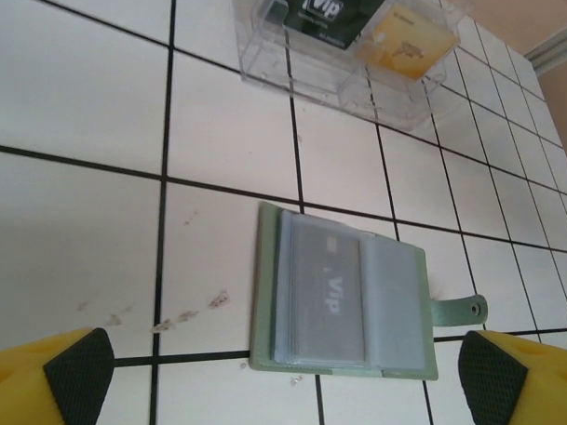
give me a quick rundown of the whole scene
A flat holder with a Vip card in it lies on a tiled surface, with a tab sticking out on its right. A clear plastic organizer holding a dark card and a yellow one is at the top of the view. The two gripper fingertips show at the bottom corners, with nothing held between them.
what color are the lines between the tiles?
Black
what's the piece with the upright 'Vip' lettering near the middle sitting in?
It's in the flat green-grey holder with a tab on its side.
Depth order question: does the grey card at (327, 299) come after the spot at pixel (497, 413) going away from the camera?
Yep.
